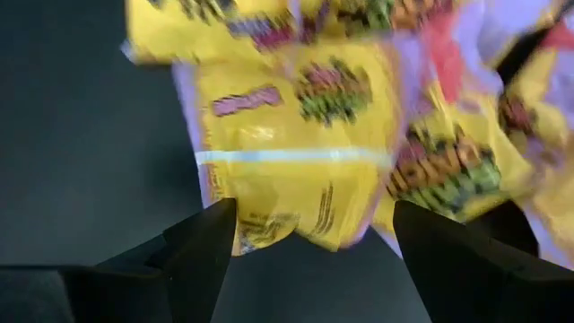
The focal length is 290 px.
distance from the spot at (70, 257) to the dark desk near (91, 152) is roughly 1.8 in
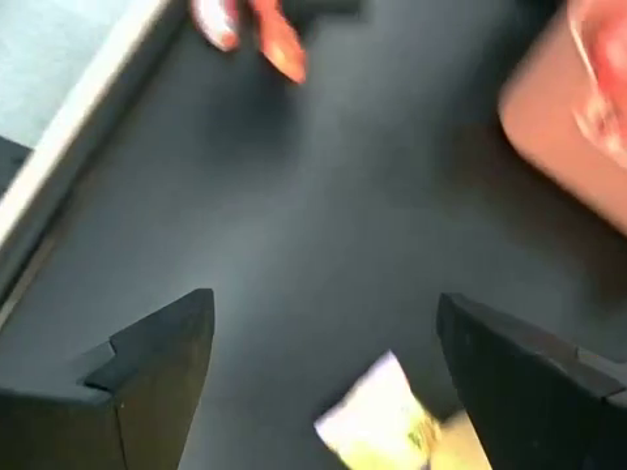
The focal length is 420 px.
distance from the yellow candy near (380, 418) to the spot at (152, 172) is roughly 10.2 in
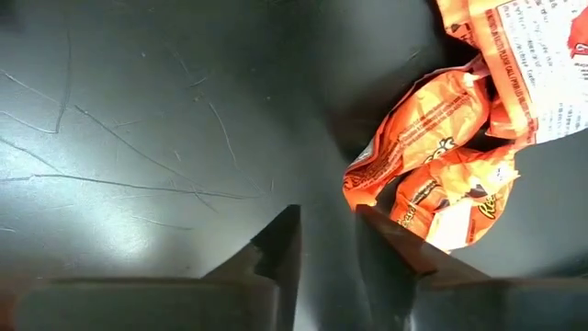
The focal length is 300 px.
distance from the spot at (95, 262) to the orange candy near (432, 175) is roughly 7.4 in
